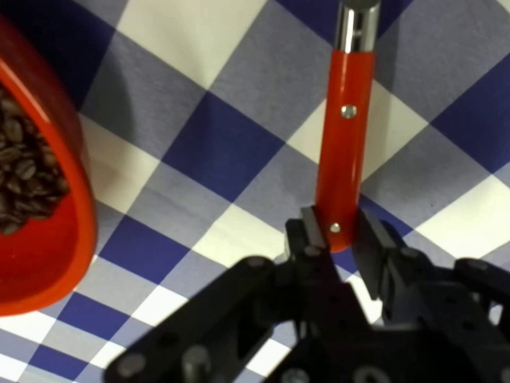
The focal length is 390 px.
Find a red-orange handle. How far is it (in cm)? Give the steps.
Position in the image: (351, 65)
Endpoints: (321, 148), (363, 153)
Size in pixels = √((363 - 321)² + (153 - 148)²) = 42 px
Actual size ≈ 1.6 cm
Depth = focal length × actual size / size in pixels = 390 × 1.6 / 42 = 14.9 cm
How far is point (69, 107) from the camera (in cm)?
14.8
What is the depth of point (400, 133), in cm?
16.1
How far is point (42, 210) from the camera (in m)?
0.184
